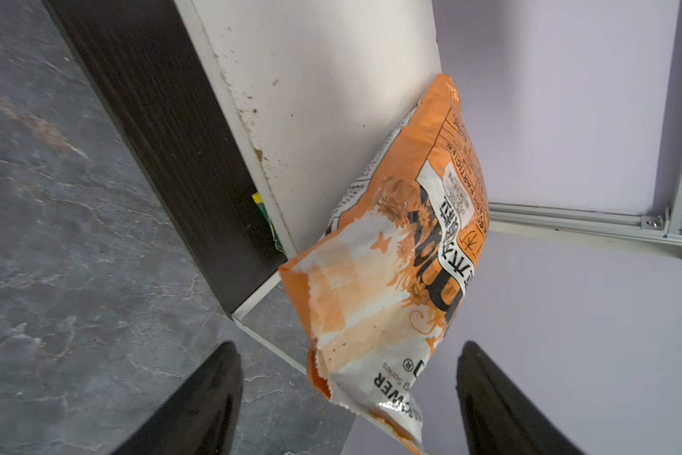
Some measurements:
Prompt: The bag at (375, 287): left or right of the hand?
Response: In the photo, the bag at (375, 287) is found to the right of the gripper.

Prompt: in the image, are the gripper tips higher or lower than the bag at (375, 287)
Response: The gripper tips are lower in the image.

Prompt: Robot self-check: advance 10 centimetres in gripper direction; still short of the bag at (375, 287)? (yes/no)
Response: no

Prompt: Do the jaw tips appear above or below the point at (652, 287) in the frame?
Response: In the frame, the jaw tips are below the point at (652, 287).

